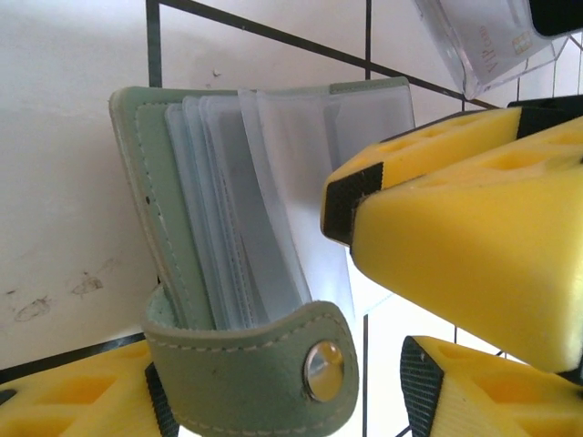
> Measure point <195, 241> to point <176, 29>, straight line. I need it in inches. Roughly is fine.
About 3 in.
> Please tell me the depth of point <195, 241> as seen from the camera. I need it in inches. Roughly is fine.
3 in or so.
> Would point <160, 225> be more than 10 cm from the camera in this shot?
No
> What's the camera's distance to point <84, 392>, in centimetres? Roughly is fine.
Approximately 7 cm.
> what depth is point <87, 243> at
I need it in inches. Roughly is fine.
4 in or so.
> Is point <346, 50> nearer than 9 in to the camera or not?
Yes
